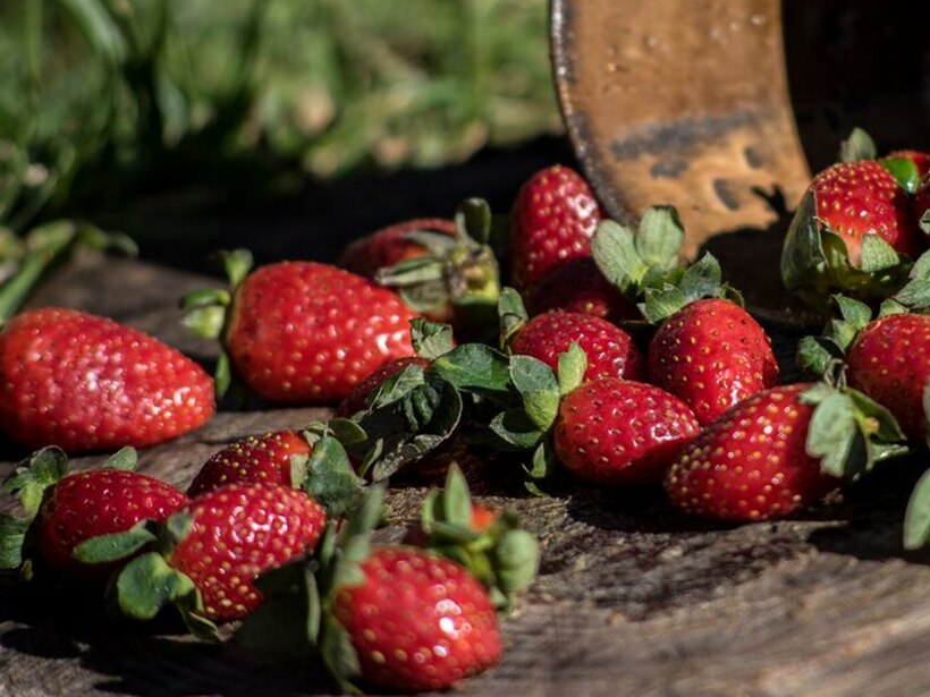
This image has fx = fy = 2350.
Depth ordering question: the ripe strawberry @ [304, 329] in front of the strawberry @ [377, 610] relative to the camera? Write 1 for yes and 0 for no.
0

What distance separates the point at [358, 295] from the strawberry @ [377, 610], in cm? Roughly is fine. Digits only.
13

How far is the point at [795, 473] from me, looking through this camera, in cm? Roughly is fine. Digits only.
40

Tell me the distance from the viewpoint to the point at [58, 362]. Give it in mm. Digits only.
477

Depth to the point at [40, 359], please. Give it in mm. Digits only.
478

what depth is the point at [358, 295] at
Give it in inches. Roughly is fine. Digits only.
19

